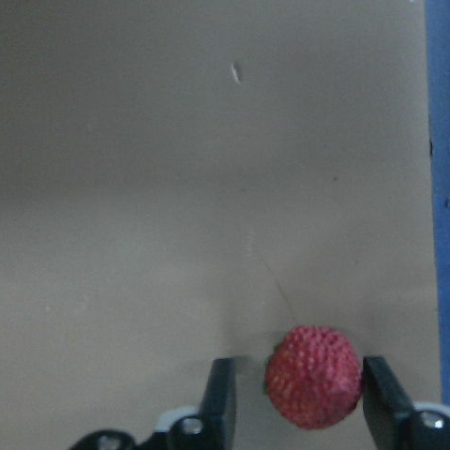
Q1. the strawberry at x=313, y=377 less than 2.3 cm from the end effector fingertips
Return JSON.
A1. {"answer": false}

